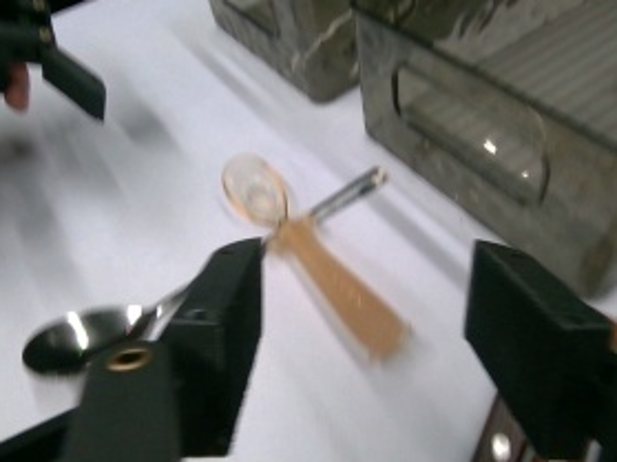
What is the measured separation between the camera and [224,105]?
1.041 feet

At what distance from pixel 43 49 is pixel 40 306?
13.4 cm

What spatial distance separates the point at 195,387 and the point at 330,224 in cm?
17.3

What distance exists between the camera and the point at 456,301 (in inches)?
7.86

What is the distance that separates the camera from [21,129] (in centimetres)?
34.1

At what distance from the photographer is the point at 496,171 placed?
19.3 centimetres

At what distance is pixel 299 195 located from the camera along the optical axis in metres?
0.254

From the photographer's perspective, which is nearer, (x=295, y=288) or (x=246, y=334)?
(x=246, y=334)

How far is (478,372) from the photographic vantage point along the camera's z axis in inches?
7.09

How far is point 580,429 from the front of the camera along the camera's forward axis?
2.87 inches

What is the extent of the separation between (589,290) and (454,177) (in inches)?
2.86

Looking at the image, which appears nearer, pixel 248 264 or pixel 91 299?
pixel 248 264

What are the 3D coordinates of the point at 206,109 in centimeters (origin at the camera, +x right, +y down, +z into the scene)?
(-6.7, -8.0, 31.8)

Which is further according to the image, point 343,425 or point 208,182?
point 208,182

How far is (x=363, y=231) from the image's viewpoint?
0.232 metres

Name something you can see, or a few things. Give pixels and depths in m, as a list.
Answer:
- orange spoon [337, 290]: 0.206 m

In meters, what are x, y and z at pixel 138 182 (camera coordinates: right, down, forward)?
(-0.100, -0.028, 0.284)

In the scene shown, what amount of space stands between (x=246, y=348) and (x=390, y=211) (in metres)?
0.162
